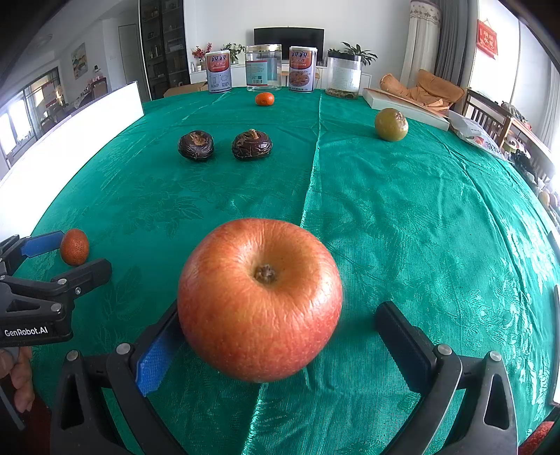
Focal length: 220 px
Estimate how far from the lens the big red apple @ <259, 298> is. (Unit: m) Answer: 0.061 m
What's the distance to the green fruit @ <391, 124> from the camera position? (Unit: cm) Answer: 22.8 cm
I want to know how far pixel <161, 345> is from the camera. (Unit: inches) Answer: 2.6 in
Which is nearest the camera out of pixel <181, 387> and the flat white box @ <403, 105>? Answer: pixel <181, 387>
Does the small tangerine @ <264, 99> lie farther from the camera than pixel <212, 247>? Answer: yes
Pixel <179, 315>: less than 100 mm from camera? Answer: yes
